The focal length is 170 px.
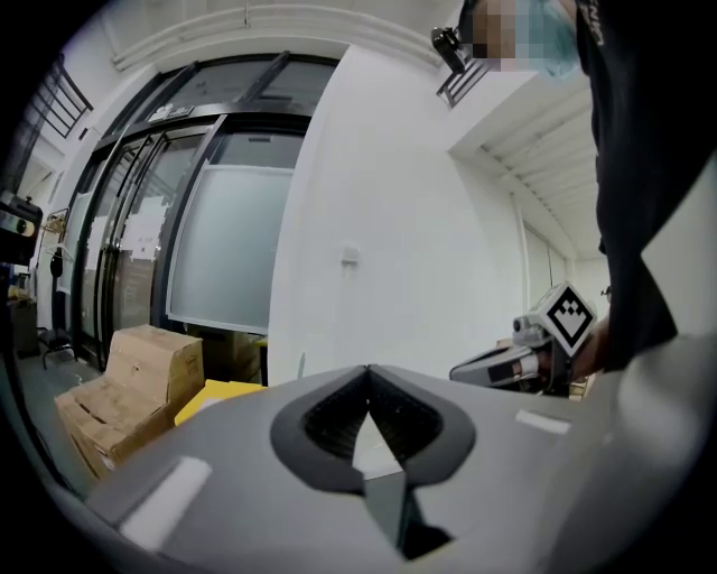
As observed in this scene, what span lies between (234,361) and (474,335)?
6.339 ft

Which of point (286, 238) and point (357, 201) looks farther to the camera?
point (357, 201)

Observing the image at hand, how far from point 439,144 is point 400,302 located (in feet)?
4.754

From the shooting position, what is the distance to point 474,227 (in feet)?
3.879

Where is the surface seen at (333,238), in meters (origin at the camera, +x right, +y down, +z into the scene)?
(-0.138, -0.246, 0.838)

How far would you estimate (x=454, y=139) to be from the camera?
3.876 ft

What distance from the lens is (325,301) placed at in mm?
808

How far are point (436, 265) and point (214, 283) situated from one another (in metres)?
1.481

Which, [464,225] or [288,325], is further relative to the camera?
[464,225]

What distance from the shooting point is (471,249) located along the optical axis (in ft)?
3.761

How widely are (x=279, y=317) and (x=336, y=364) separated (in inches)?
14.38

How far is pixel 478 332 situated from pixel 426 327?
1.804 feet

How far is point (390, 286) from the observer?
918 mm

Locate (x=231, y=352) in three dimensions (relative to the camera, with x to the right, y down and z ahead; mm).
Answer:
(-1057, 544, 1134)

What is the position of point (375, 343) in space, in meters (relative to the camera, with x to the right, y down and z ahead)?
(0.083, 0.307, 0.874)

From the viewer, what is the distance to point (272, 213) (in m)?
1.063

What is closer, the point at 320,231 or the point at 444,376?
the point at 320,231

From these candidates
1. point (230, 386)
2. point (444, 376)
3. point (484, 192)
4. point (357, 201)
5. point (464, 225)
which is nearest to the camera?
point (230, 386)

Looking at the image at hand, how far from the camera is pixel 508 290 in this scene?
130.1 centimetres

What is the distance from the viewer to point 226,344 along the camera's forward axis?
1.122 metres

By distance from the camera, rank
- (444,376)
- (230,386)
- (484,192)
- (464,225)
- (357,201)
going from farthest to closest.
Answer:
(484,192), (464,225), (444,376), (357,201), (230,386)

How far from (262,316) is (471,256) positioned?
1.553 meters

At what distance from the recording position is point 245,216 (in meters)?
1.009
